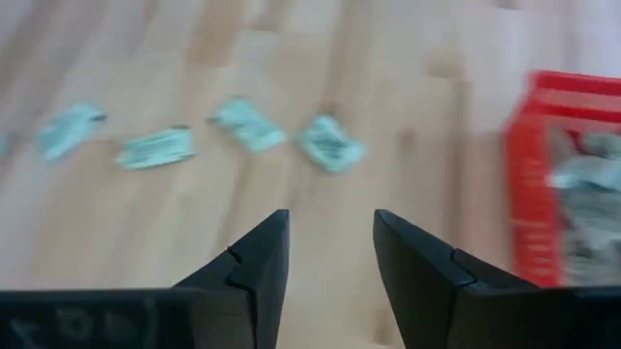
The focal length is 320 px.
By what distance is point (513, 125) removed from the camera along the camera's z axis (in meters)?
0.241

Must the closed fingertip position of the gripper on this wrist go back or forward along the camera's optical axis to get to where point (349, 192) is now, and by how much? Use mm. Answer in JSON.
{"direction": "forward", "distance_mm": 134}

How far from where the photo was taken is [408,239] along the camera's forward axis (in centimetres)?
8.0

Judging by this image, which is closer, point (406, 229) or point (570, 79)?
point (406, 229)

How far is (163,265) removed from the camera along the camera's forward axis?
8.83 inches

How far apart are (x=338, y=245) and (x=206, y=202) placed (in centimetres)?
10.5

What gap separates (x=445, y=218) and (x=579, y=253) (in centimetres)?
8.5

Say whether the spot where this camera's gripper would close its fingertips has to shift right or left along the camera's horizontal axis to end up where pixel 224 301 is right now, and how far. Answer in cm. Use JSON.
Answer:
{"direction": "left", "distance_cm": 2.3}

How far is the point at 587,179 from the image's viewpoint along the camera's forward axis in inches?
8.66

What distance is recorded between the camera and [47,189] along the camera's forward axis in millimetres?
245

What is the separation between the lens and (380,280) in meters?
0.220

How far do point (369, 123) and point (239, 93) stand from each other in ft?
0.377

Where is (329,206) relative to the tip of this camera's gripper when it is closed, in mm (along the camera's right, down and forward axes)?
(5, 6, 130)

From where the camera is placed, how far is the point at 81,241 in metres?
0.230

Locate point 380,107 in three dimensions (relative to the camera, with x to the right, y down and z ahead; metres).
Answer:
(0.062, -0.057, 0.269)

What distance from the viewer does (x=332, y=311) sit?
21.3 cm

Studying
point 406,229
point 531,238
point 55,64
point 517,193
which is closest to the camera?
point 406,229

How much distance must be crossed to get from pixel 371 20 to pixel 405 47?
44mm

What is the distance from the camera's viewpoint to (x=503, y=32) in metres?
0.298

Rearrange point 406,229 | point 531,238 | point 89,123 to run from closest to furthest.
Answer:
1. point 406,229
2. point 531,238
3. point 89,123

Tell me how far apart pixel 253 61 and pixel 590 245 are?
11.45 inches

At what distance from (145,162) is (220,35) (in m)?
0.140

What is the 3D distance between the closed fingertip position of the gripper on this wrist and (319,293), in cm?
12.6

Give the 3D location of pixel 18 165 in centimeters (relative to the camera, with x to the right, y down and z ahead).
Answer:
(-23.3, -0.7, 25.2)

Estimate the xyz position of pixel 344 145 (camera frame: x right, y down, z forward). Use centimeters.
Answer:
(2.9, -2.2, 25.3)

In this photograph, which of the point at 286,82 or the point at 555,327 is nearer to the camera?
the point at 555,327
